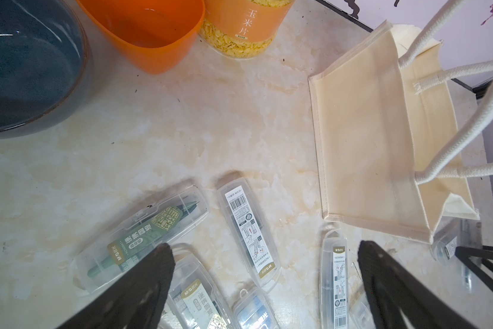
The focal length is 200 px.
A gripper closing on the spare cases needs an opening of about 0.044 meters.
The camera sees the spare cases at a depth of 0.256 meters.
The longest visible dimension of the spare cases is 0.142 meters.
